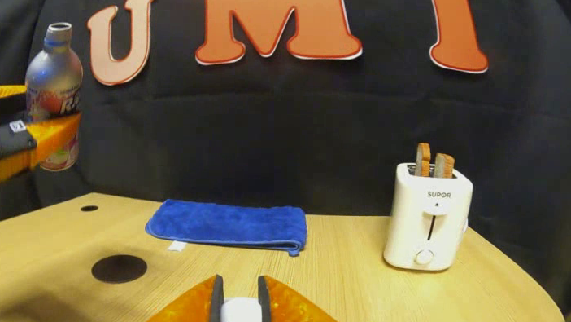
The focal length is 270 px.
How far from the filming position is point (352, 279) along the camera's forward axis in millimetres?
357

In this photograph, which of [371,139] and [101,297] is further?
[371,139]

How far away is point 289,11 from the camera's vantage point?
0.49 metres

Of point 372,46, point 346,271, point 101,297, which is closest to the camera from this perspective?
point 101,297

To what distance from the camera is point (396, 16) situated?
447 millimetres

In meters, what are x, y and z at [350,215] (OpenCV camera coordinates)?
(0.161, 0.146, 0.601)

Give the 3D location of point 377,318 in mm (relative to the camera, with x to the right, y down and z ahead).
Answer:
(130, 220, 259)

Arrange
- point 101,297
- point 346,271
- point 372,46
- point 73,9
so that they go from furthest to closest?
point 73,9 > point 372,46 > point 346,271 > point 101,297

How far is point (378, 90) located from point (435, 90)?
135mm

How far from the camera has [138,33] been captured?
1.785 feet

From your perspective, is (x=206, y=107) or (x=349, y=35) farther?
(x=206, y=107)

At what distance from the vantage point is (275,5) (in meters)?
0.49

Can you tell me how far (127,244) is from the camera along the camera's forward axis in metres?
0.42

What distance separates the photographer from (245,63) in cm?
53.8

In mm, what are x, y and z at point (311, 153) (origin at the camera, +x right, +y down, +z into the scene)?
(57, -18, 572)

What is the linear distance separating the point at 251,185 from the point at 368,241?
30.5 cm

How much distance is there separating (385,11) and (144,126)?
676mm

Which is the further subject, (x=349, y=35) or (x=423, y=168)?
(x=349, y=35)

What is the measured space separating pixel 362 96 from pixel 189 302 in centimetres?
51.9

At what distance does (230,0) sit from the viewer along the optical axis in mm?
499

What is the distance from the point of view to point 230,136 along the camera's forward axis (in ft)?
1.93

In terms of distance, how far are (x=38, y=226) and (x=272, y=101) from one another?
0.69 m

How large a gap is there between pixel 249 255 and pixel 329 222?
0.728 ft
